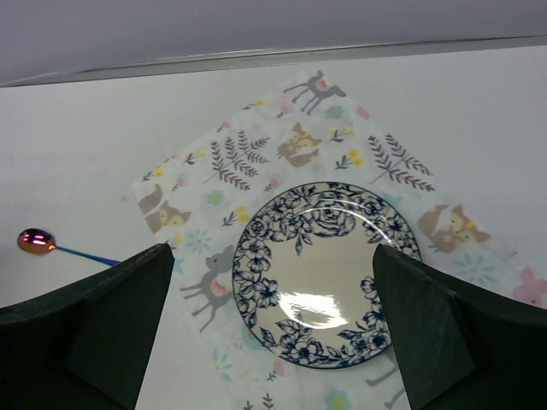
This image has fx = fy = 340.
In the direction the gripper is pointing, how far off is the plate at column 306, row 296? Answer: 9.2 cm.
Tell me the sideways distance I'd have to cover to line up with the plate. Answer: Right 4.1 cm.
